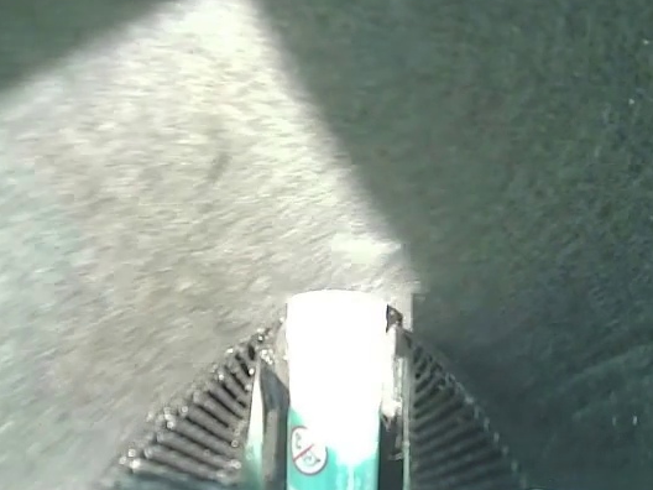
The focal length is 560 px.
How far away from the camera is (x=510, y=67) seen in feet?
0.430

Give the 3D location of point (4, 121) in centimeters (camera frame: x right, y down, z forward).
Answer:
(-7.8, -3.0, 14.2)

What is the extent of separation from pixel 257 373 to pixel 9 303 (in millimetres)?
77

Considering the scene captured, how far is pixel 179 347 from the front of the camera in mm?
147

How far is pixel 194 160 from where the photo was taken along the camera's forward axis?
0.458 feet

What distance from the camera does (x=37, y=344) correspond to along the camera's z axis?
0.150m

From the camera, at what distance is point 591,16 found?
13.0 centimetres

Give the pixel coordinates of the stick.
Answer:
(329, 394)

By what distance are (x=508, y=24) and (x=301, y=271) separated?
0.252ft

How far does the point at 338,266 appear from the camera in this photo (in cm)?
14.1

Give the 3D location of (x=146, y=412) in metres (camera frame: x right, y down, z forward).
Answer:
(-0.047, 0.044, 0.150)

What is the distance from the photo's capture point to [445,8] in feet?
0.428

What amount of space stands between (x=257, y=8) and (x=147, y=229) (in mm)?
60

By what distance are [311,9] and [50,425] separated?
0.414 ft

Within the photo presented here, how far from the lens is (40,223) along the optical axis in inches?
5.70
